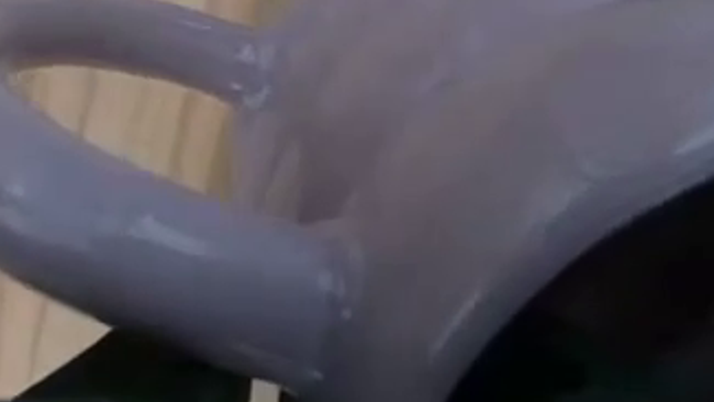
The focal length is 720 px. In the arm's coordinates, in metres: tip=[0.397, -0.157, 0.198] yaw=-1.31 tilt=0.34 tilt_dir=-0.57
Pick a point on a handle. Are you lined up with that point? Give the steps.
Handle: pixel (192, 269)
Going straight down, the gripper lands at: (164, 109)
Gap right in the picture ≈ -0.026 m, after correcting for the viewing angle (in raw pixels, the point is right of the landing spot)
Gap up in the picture ≈ 0.010 m, after correcting for the viewing angle (in raw pixels, the point is below the landing spot)
Picture right, in the arm's axes = (cos(yaw), sin(yaw)) = (cos(-1.31), sin(-1.31)) = (0.258, -0.966)
Picture up, in the arm's axes = (-sin(yaw), cos(yaw)) = (0.966, 0.258)
Move = gap right * picture right + gap up * picture up = -0.026 * (0.258, -0.966) + 0.010 * (0.966, 0.258) = (0.003, 0.028) m
New position = tip + move = (0.397, -0.157) + (0.003, 0.028) = (0.400, -0.129) m
Length of the move = sqrt(0.003^2 + 0.028^2) = 0.028 m
Lined up (within 0.02 m)? 0.028 >= 0.02, so no
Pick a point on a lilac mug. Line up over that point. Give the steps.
Lilac mug: pixel (587, 126)
Going straight down, the gripper lands at: (164, 109)
Gap right in the picture ≈ 0.011 m
Gap up in the picture ≈ 0.024 m, after correcting for the viewing angle (in raw pixels, the point is below the landing spot)
Picture right, in the arm's axes = (cos(yaw), sin(yaw)) = (cos(-1.31), sin(-1.31)) = (0.258, -0.966)
Picture up, in the arm's axes = (-sin(yaw), cos(yaw)) = (0.966, 0.258)
Move = gap right * picture right + gap up * picture up = 0.011 * (0.258, -0.966) + 0.024 * (0.966, 0.258) = (0.026, -0.004) m
New position = tip + move = (0.397, -0.157) + (0.026, -0.004) = (0.423, -0.161) m
Length of the move = sqrt(0.026^2 + (-0.004)^2) = 0.026 m
Lined up to begin with (within 0.02 m)? 0.026 >= 0.02, so no
